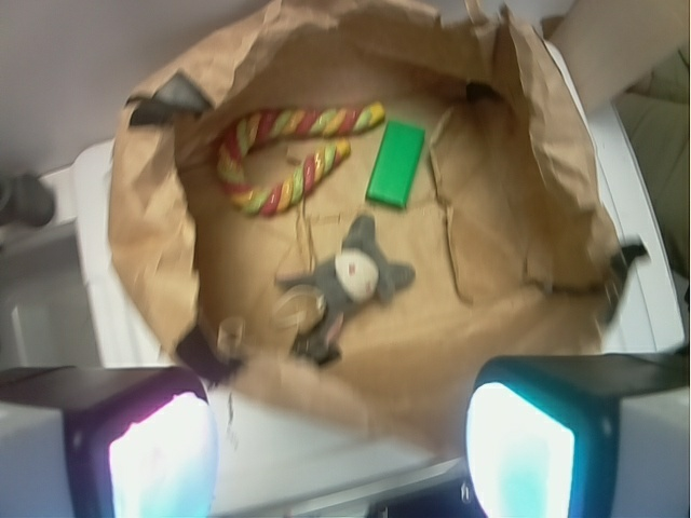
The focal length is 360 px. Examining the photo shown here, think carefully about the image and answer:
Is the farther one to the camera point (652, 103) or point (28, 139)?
point (652, 103)

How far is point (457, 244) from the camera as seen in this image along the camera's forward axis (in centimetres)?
25.8

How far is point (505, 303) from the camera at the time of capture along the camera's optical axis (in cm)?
25.0

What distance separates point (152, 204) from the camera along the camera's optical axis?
16.5cm

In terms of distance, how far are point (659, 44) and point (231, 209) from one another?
30.5 centimetres

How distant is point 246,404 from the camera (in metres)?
0.253

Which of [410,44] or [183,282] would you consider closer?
[183,282]

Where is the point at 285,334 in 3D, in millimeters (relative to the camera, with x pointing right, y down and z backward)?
(-30, 50, -254)

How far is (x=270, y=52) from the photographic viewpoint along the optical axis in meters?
0.190

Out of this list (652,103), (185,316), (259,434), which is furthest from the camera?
(652,103)

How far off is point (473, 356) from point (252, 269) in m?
0.163

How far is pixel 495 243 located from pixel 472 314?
5.6 cm

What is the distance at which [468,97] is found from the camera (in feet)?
0.877

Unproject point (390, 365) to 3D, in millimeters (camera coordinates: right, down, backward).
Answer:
(43, 70, -248)

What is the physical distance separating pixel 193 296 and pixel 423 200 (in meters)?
0.186

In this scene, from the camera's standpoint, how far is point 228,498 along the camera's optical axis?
0.807 ft

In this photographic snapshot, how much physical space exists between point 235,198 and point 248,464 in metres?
0.191

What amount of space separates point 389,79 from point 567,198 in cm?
15.0

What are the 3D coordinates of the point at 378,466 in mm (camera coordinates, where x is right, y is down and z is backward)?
(36, 144, -248)

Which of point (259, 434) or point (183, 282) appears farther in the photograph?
point (259, 434)

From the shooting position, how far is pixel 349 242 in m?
0.227

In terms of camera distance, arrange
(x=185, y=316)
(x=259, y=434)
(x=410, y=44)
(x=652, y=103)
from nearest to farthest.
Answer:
1. (x=185, y=316)
2. (x=410, y=44)
3. (x=259, y=434)
4. (x=652, y=103)

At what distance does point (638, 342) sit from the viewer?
0.257 meters
